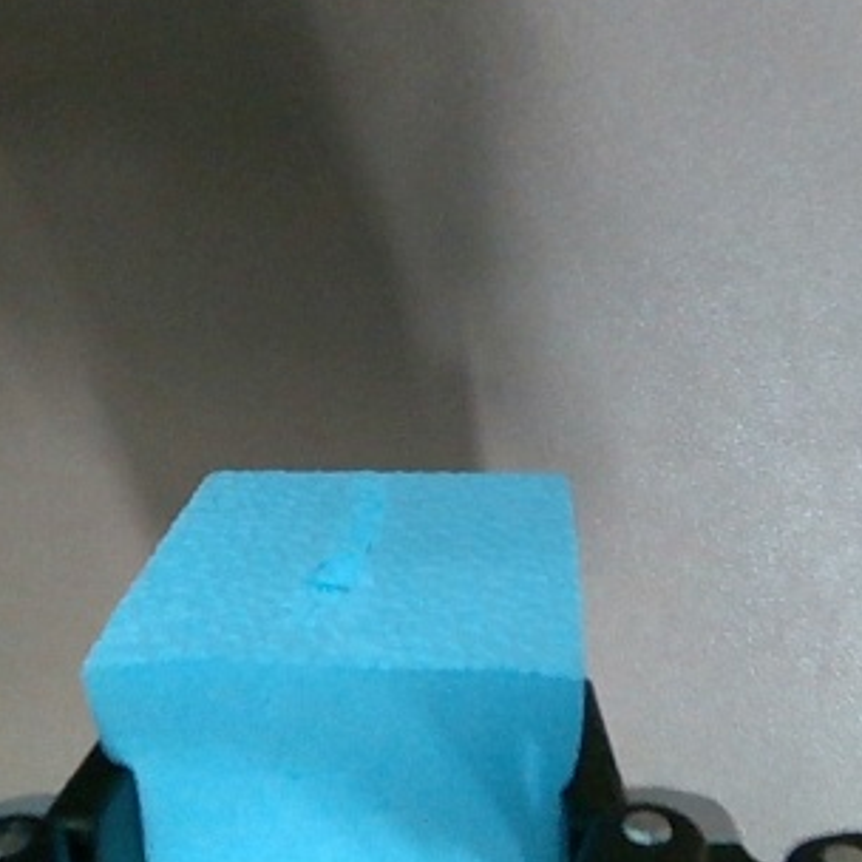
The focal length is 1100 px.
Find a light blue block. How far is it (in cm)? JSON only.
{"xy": [336, 679], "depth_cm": 12.2}
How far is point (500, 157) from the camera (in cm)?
22.0
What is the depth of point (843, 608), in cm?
22.5
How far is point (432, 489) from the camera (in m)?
0.17
